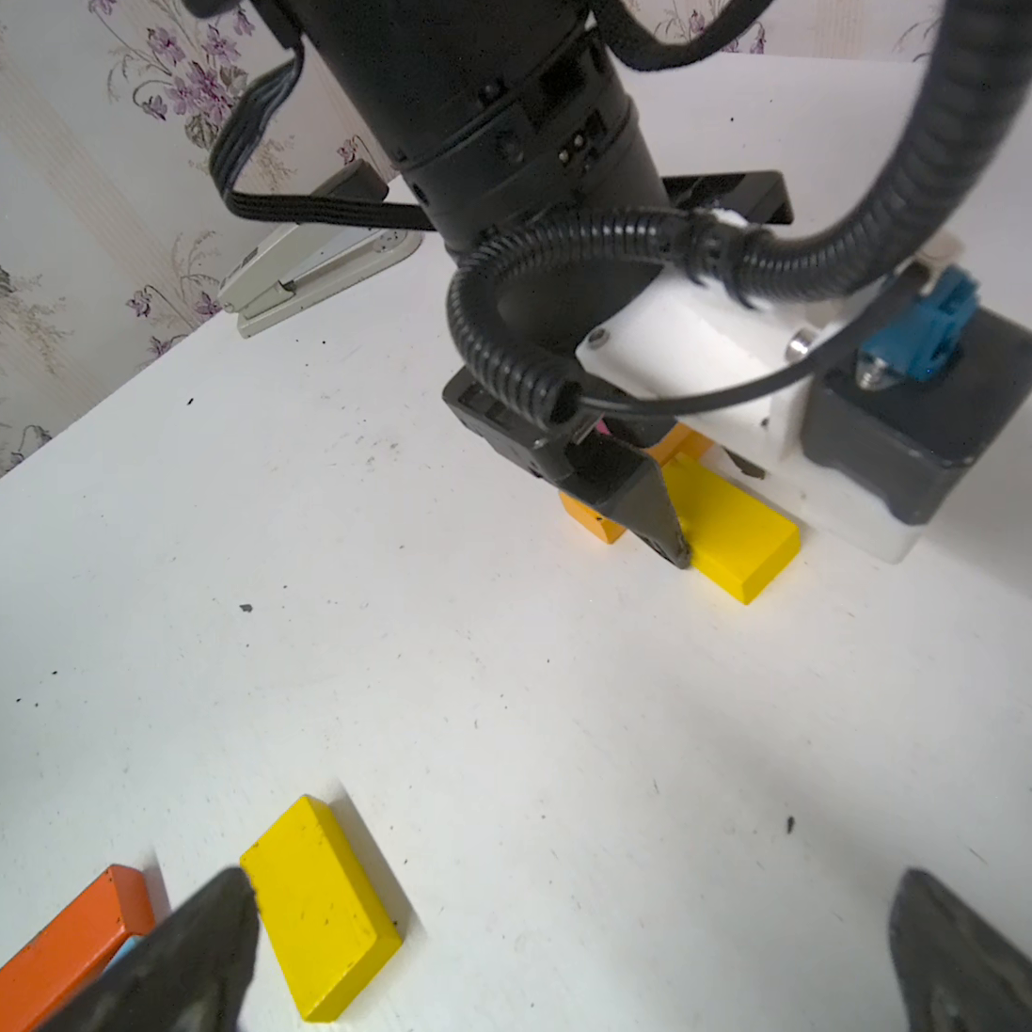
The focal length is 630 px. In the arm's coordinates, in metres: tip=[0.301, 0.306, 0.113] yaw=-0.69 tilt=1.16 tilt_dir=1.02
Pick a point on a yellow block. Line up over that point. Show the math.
Yellow block: pixel (331, 932)
Where the gripper would land: (679, 988)
Gap right in the picture ≈ -0.105 m
Gap up in the picture ≈ 0.014 m
Picture right, in the arm's axes = (cos(yaw), sin(yaw)) = (cos(-0.69), sin(-0.69)) = (0.771, -0.637)
Picture up, in the arm's axes = (-sin(yaw), cos(yaw)) = (0.637, 0.771)
Move = gap right * picture right + gap up * picture up = -0.105 * (0.771, -0.637) + 0.014 * (0.637, 0.771) = (-0.072, 0.078) m
Goal = tip + move = (0.301, 0.306) + (-0.072, 0.078) = (0.229, 0.384) m
Distance to move = sqrt((-0.072)^2 + 0.078^2) = 0.106 m
Lined up before moving (within 0.02 m)? 0.106 >= 0.02, so no
